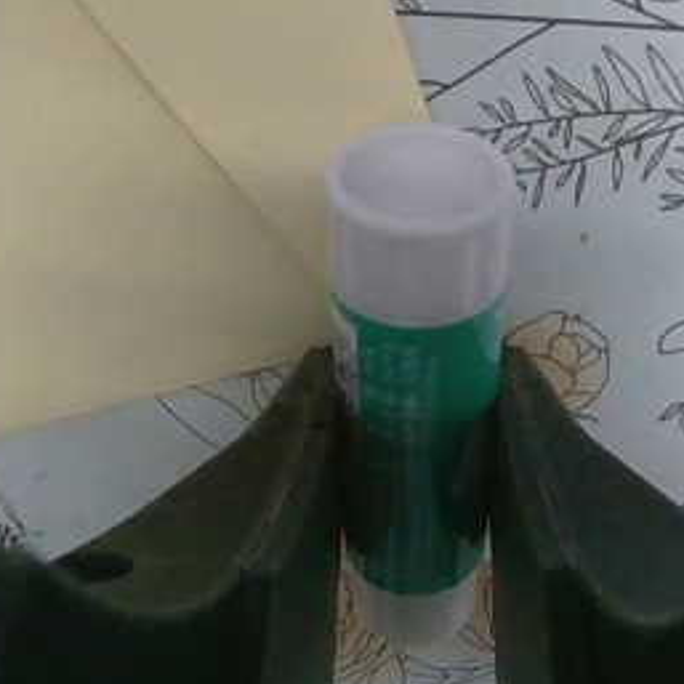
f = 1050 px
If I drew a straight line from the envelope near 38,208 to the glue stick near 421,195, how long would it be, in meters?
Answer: The distance is about 0.073 m.
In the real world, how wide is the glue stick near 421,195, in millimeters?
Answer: 18 mm, roughly.
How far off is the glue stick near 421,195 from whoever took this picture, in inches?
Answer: The depth is 4.1 in.
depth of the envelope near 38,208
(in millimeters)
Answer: 151 mm, roughly.
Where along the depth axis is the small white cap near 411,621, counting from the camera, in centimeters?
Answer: Estimated at 13.7 cm.
